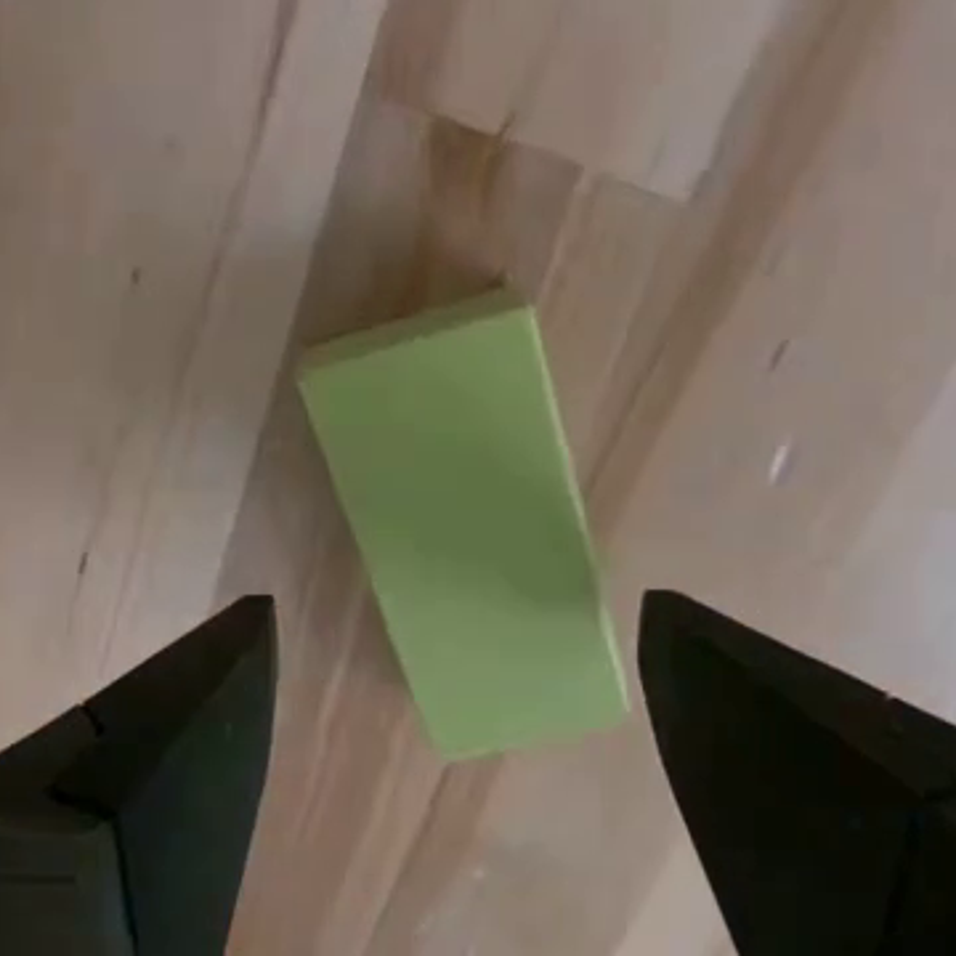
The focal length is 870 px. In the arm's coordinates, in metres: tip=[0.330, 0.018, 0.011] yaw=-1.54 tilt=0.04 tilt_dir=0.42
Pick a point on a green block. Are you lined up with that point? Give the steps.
Green block: at (428, 394)
Going straight down, the gripper lands at: (470, 604)
Offset right in the image ≈ -0.005 m
Offset up in the image ≈ 0.028 m
Image right, in the arm's axes = (cos(yaw), sin(yaw)) = (cos(-1.54), sin(-1.54)) = (0.031, -1.000)
Image up, in the arm's axes = (-sin(yaw), cos(yaw)) = (1.000, 0.031)
Move = offset right * image right + offset up * image up = -0.005 * (0.031, -1.000) + 0.028 * (1.000, 0.031) = (0.028, 0.006) m
New position = tip + move = (0.330, 0.018) + (0.028, 0.006) = (0.358, 0.024) m
Length of the move = sqrt(0.028^2 + 0.006^2) = 0.029 m
Lined up (within 0.02 m)? 0.029 >= 0.02, so no
